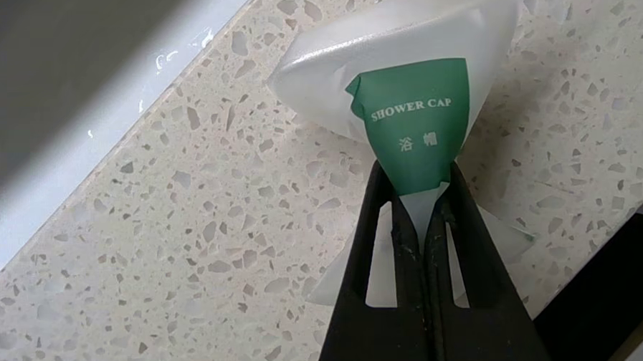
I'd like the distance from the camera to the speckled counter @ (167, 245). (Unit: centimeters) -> 14.3 centimeters.
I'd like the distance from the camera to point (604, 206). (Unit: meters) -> 0.135 meters.
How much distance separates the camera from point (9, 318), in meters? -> 0.147 meters.
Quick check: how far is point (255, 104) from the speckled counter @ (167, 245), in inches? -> 1.9 inches.
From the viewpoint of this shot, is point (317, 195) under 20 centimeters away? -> Yes.
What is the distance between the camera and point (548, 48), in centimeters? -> 13.3 centimeters.
